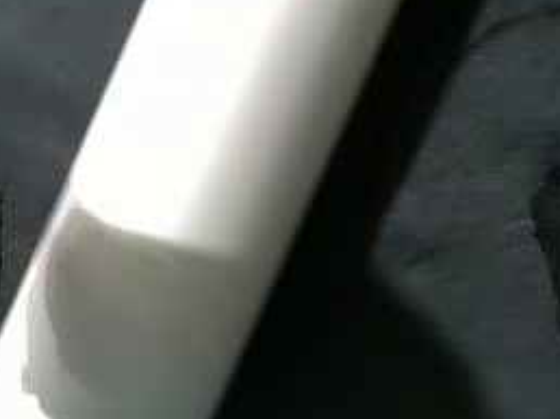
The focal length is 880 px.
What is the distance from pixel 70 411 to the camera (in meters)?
0.104

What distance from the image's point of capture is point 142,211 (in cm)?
10.2

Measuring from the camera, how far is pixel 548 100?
113 mm

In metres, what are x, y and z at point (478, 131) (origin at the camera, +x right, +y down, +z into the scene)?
(0.026, -0.010, 0.117)

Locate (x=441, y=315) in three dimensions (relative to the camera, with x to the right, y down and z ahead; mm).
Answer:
(21, 14, 119)

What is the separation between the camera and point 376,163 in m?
0.123

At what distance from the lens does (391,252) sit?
12.1cm

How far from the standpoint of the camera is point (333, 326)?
12.5cm

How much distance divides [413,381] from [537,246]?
2.4 centimetres

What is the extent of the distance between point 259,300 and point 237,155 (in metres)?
0.019

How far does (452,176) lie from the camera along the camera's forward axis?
118 mm

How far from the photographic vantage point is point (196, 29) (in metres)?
0.103

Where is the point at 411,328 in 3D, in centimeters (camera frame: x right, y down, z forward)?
(1.7, 1.6, 12.1)

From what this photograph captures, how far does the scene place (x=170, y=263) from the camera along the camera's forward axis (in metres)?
0.102

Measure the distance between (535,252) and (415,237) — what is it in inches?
0.60

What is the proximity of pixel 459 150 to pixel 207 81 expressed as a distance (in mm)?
36

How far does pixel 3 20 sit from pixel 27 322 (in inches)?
2.52
